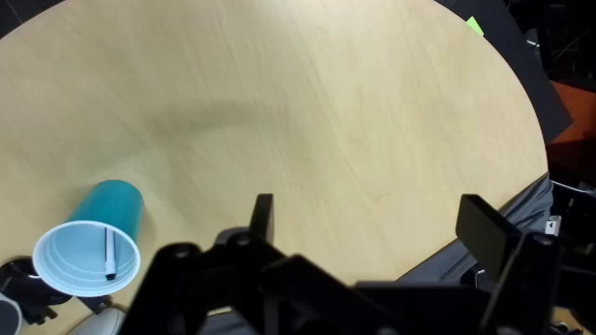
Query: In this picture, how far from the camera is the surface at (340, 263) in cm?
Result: 60.3 centimeters
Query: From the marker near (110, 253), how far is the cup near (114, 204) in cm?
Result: 5.8 centimeters
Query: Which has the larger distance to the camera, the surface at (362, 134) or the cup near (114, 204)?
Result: The surface at (362, 134)
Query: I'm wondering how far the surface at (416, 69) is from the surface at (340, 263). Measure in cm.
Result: 34.4 centimeters
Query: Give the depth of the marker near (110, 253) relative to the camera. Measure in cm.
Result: 39.0 centimeters
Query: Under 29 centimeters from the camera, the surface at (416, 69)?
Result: No
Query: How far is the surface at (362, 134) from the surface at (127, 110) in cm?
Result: 31.0 centimeters
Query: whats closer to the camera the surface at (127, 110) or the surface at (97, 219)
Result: The surface at (97, 219)
